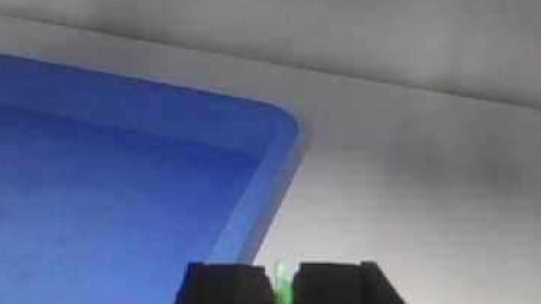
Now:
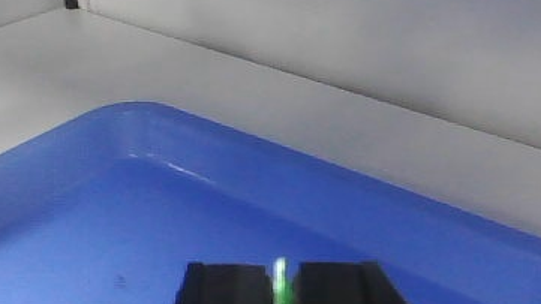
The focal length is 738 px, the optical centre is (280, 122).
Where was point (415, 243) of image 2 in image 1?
[158, 115]
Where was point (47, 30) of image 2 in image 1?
out of view
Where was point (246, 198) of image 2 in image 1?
[25, 106]
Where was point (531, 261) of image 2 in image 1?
[232, 111]
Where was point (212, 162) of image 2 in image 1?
out of view
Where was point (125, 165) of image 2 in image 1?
out of view
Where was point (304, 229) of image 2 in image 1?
[76, 120]
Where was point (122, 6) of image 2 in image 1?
out of view
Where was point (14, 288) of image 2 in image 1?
out of view
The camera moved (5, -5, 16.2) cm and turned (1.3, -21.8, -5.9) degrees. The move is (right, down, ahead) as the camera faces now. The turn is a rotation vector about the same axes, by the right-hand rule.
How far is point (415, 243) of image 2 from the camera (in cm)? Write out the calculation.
In image 1: (158, 115)
Lens distortion: small
With the camera's turn undone = (158, 115) rotated by (-1.3, 21.8, 5.9) degrees = (442, 134)
Parallax in y = 134 - 243 = -109 px
Pixels from centre = 134 - 122 = 12 px
Depth = (focal length * move down - pixels from centre * move ahead) / parallax = (738 * (-5) - 12 * 16.2) / (-109) = (-3690 - 194.4) / (-109) = -3884.4 / (-109) = 35.6 cm
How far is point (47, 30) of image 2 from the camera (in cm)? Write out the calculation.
In image 1: out of view, so can't triangulate
Depth by eye: about 67.6 cm
